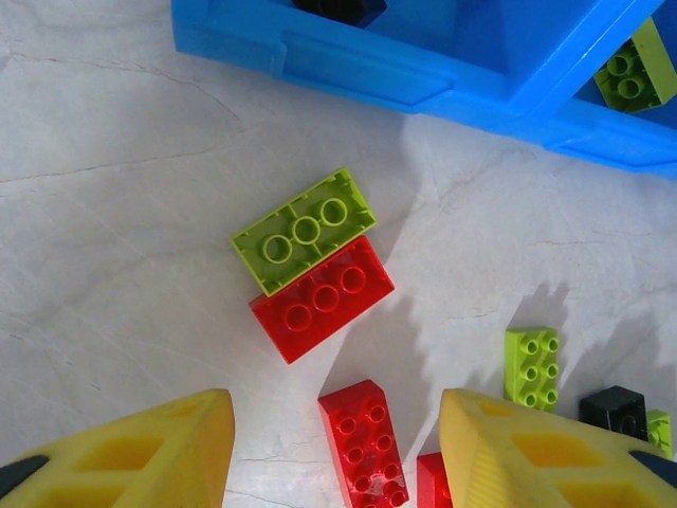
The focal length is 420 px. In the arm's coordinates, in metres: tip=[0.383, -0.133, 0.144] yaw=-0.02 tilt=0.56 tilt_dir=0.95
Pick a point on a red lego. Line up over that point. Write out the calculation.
Red lego: at (355, 417)
Where the gripper would land: (252, 326)
Gap right in the picture ≈ 0.048 m
Gap up in the picture ≈ -0.046 m
Picture right, in the arm's axes = (cos(yaw), sin(yaw)) = (cos(-0.02), sin(-0.02)) = (1.000, -0.020)
Picture up, in the arm's axes = (-sin(yaw), cos(yaw)) = (0.020, 1.000)
Move = gap right × picture right + gap up × picture up = 0.048 × (1.000, -0.020) + (-0.046) × (0.020, 1.000) = (0.047, -0.047) m
Target = tip + move = (0.383, -0.133) + (0.047, -0.047) = (0.430, -0.180) m
Distance to move = √(0.047² + (-0.047)²) = 0.066 m
Lined up before moving (within 0.02 m)? 0.066 ≥ 0.02, so no
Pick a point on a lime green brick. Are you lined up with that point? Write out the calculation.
Lime green brick: at (325, 217)
Where the gripper would land: (252, 326)
Gap right in the picture ≈ 0.033 m
Gap up in the picture ≈ 0.053 m
Picture right, in the arm's axes = (cos(yaw), sin(yaw)) = (cos(-0.02), sin(-0.02)) = (1.000, -0.020)
Picture up, in the arm's axes = (-sin(yaw), cos(yaw)) = (0.020, 1.000)
Move = gap right × picture right + gap up × picture up = 0.033 × (1.000, -0.020) + 0.053 × (0.020, 1.000) = (0.034, 0.052) m
Target = tip + move = (0.383, -0.133) + (0.034, 0.052) = (0.417, -0.081) m
Distance to move = √(0.034² + 0.052²) = 0.062 m
Lined up (within 0.02 m)? 0.062 ≥ 0.02, so no
